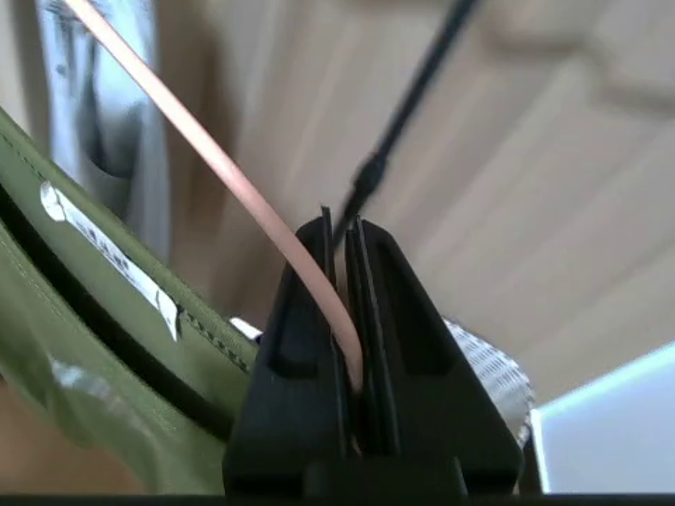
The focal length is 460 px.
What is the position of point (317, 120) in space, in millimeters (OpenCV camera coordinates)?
(-36, -229, 777)

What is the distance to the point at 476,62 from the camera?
0.653 meters

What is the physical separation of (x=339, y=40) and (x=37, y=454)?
3.243ft

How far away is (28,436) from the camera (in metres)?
0.899

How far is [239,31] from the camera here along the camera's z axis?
0.661m

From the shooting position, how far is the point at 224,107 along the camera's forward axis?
0.785m

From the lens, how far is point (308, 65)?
2.302ft

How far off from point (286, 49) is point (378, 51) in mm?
141

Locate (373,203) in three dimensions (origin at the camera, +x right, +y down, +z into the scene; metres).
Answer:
(0.067, -0.096, 0.876)

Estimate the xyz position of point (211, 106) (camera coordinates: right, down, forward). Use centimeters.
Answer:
(-22.4, -26.1, 78.8)

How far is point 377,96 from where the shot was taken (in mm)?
726

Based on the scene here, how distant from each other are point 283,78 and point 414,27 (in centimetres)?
21.6

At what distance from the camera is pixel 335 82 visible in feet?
2.358

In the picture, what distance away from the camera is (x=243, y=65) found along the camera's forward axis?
70.7cm

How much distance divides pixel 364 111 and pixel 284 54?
0.516 ft

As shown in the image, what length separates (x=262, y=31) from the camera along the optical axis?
2.169 ft
